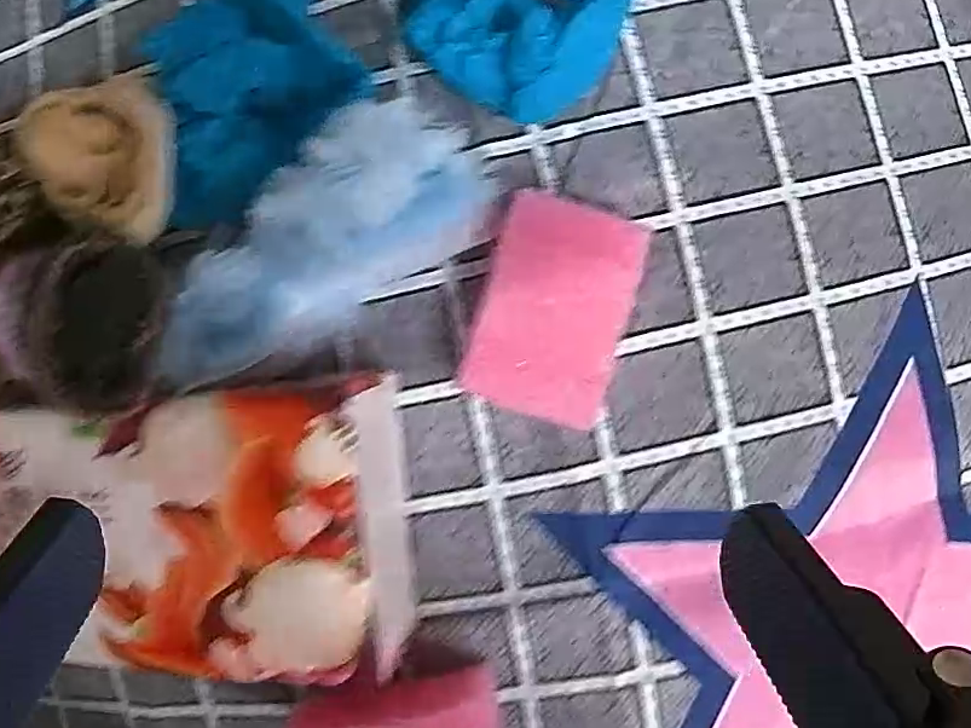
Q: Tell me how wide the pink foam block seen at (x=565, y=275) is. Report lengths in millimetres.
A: That'd be about 45 millimeters.
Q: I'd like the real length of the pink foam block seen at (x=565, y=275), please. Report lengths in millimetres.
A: I'd put the pink foam block seen at (x=565, y=275) at 67 millimeters.
